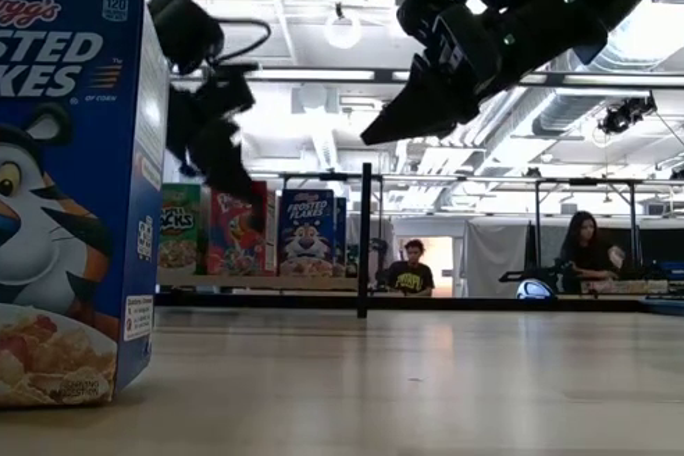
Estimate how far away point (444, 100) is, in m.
0.356
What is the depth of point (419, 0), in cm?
36.7
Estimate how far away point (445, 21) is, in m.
0.299
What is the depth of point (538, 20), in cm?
36.2
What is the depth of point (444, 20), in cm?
29.9
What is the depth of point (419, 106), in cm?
37.8
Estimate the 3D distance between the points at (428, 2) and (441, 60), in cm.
4.6
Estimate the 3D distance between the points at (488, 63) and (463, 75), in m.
0.062
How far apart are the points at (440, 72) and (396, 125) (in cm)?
5.4
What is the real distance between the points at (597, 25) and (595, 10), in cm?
3.2
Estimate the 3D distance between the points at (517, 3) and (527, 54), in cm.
4.5
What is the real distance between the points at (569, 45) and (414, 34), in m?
0.132
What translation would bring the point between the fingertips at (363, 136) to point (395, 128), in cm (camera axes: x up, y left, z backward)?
0.4, -2.7, 1.3
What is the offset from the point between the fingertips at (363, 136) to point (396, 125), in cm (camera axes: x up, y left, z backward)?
0.6, -2.8, 1.4
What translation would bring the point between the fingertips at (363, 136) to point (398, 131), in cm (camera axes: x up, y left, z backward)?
0.2, -2.9, 1.3
